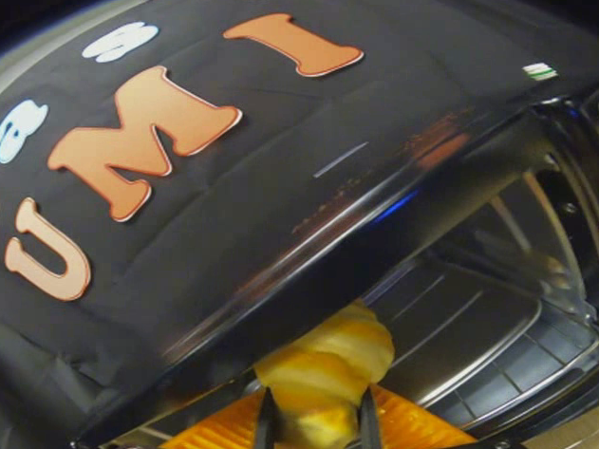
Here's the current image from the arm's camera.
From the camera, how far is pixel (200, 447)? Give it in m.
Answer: 0.065 metres
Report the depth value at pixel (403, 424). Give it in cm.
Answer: 7.7 centimetres
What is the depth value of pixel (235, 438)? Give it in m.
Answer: 0.075 metres
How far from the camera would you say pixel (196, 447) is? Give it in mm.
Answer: 65 millimetres
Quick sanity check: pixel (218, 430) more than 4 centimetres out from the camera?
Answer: Yes
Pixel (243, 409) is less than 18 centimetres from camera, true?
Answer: Yes
